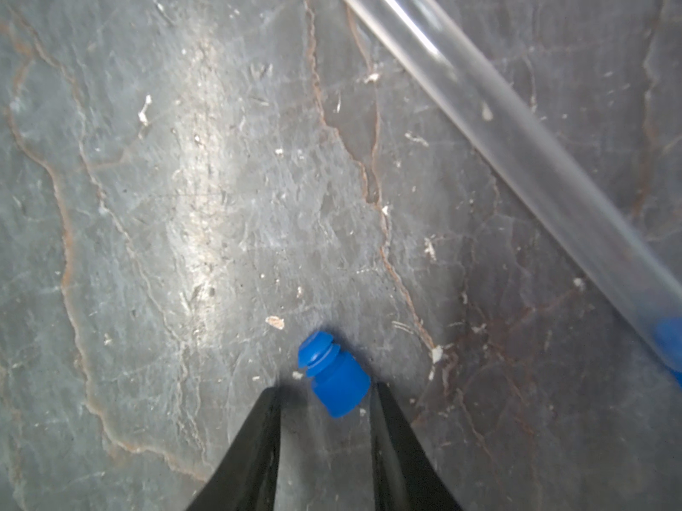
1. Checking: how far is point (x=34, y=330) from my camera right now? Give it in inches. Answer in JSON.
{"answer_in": 3.7}
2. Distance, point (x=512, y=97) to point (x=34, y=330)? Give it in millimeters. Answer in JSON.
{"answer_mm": 174}
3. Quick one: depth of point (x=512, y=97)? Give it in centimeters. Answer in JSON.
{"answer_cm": 8.7}
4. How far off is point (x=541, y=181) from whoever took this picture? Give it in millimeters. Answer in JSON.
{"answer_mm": 91}
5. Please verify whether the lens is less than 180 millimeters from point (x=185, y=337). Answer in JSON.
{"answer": true}
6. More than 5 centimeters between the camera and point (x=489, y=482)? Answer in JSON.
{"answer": true}
